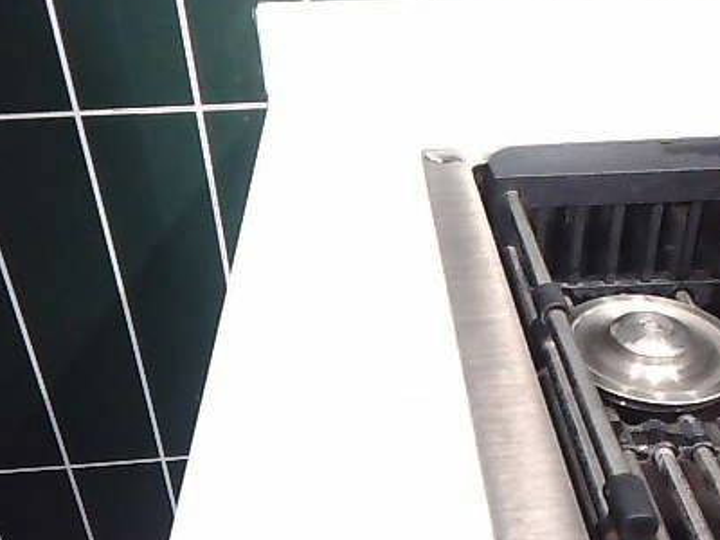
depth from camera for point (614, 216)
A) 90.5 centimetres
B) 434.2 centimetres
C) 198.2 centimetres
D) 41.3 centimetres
D
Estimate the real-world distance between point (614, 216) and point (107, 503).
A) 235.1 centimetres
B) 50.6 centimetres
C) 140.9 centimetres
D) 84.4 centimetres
B
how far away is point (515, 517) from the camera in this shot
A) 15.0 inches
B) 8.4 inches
B
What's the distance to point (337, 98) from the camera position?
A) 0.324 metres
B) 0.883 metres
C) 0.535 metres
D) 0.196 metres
C
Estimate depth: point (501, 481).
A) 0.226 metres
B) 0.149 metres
A
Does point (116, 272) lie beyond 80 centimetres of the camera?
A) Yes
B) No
B
